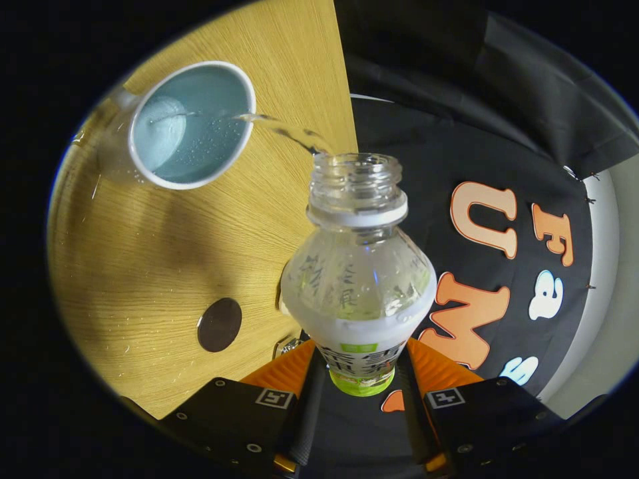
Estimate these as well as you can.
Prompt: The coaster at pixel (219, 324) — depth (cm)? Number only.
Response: 30.2

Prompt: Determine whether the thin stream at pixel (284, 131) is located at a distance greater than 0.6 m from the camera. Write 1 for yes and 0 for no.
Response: 0

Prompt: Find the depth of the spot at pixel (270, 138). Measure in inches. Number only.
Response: 12.2

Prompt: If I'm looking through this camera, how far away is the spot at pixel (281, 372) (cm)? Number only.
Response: 9.6

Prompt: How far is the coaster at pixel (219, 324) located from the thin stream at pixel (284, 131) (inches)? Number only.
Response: 14.9

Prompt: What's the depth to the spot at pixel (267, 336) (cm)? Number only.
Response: 46.2

